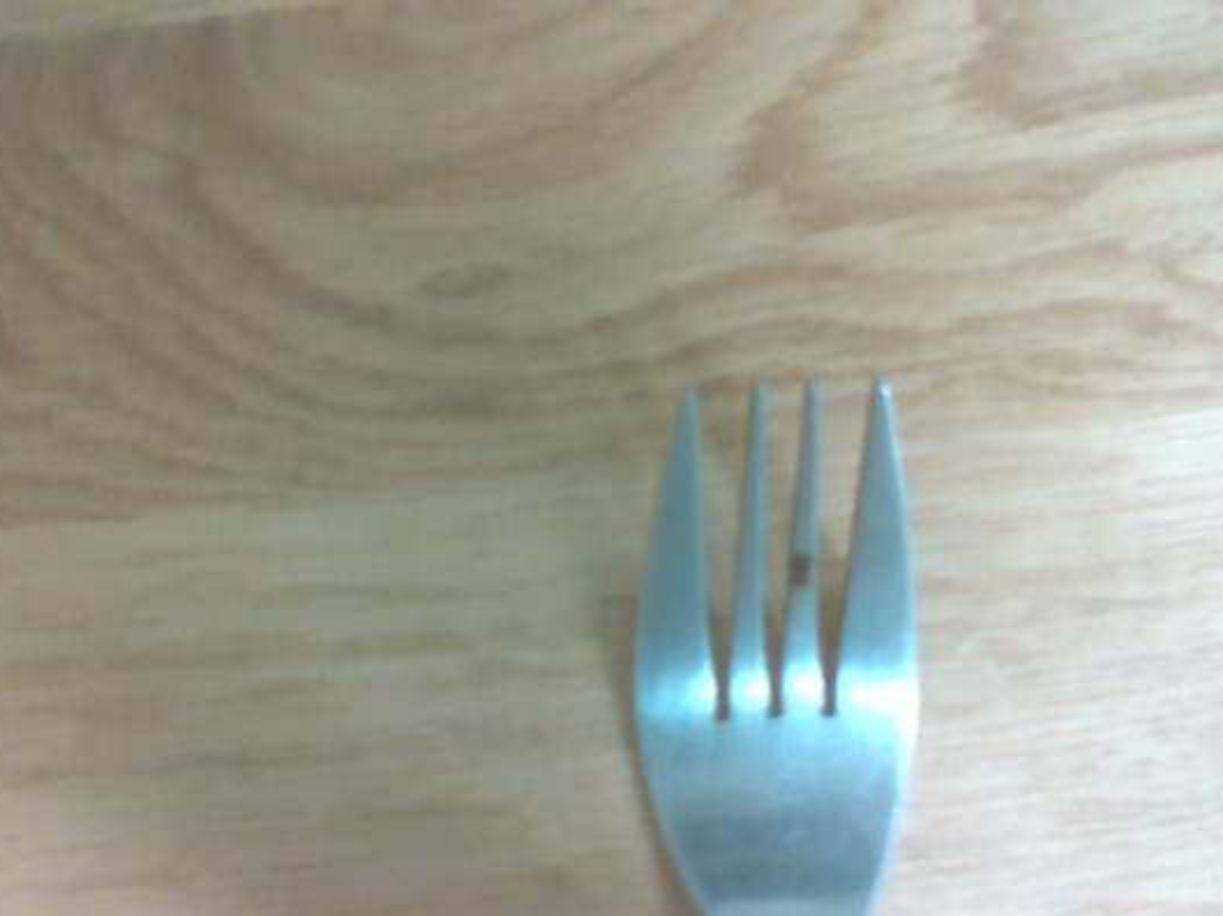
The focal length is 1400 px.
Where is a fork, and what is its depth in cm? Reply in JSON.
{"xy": [781, 737], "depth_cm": 14.2}
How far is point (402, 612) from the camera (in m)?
0.15
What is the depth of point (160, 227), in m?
0.14
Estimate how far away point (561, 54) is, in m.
0.14
